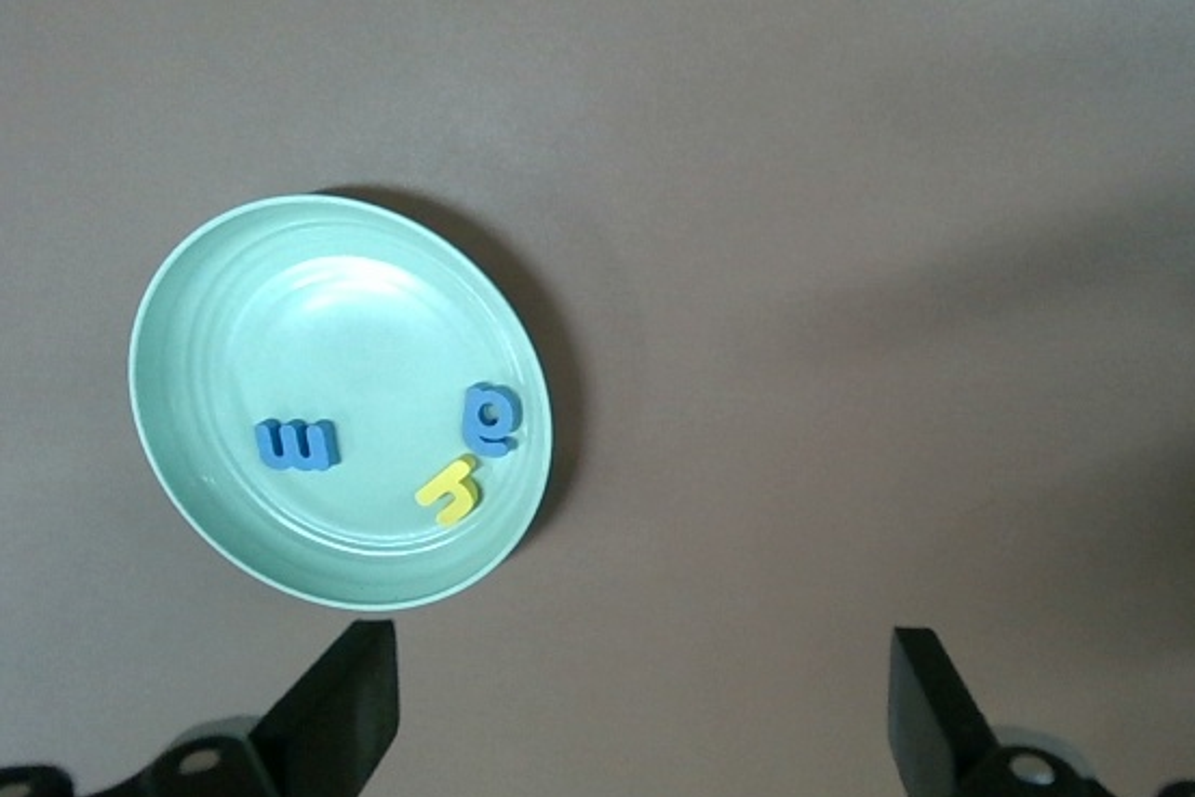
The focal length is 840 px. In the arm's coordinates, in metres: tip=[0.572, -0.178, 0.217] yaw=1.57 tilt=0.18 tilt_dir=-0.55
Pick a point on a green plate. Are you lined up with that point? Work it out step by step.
Green plate: pixel (327, 312)
Going straight down, the gripper lands at: (722, 370)
Gap right in the image ≈ -0.181 m
Gap up in the image ≈ 0.028 m
Image right, in the arm's axes = (cos(yaw), sin(yaw)) = (cos(1.57), sin(1.57)) = (0.001, 1.000)
Image up, in the arm's axes = (-sin(yaw), cos(yaw)) = (-1.000, 0.001)
Move = gap right × image right + gap up × image up = -0.181 × (0.001, 1.000) + 0.028 × (-1.000, 0.001) = (-0.028, -0.181) m
Goal = tip + move = (0.572, -0.178) + (-0.028, -0.181) = (0.544, -0.359) m
Length of the move = √((-0.028)² + (-0.181)²) = 0.183 m
Lined up (within 0.02 m)? 0.183 ≥ 0.02, so no
